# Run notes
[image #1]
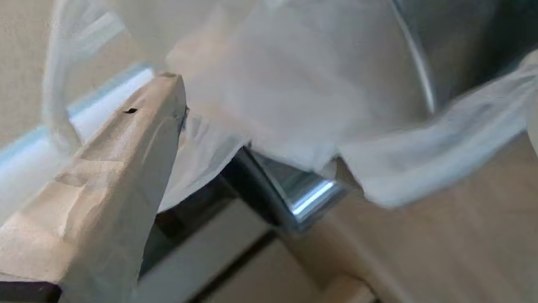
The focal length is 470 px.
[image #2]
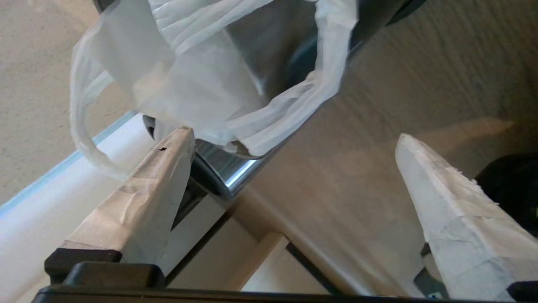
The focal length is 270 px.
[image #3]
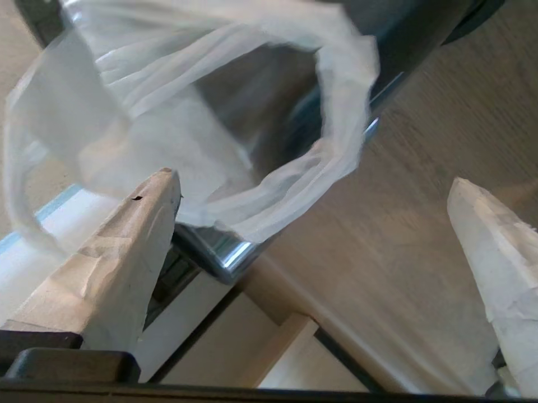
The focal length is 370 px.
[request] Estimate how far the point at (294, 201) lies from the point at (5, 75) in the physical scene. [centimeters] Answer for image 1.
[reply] 28.7 cm
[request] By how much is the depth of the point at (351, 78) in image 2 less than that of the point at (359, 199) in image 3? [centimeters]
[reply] 20.0 cm
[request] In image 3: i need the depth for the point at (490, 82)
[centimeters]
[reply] 39.9 cm
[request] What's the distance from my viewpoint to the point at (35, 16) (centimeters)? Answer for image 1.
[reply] 45.1 cm
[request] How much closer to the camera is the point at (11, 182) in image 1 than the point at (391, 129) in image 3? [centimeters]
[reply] 9.8 cm
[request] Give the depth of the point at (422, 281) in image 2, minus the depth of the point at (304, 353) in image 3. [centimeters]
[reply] -137.3 cm
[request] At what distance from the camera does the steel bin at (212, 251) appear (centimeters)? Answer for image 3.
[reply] 41.3 cm
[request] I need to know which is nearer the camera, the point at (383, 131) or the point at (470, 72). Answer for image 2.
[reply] the point at (470, 72)
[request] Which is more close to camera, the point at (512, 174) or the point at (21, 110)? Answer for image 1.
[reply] the point at (21, 110)
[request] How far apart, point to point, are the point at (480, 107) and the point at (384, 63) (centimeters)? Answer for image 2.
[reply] 16.0 cm
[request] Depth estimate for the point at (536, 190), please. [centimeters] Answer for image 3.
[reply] 44.3 cm
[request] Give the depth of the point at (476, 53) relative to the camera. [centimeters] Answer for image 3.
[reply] 38.7 cm
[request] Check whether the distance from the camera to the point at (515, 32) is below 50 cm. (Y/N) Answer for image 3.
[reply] Y
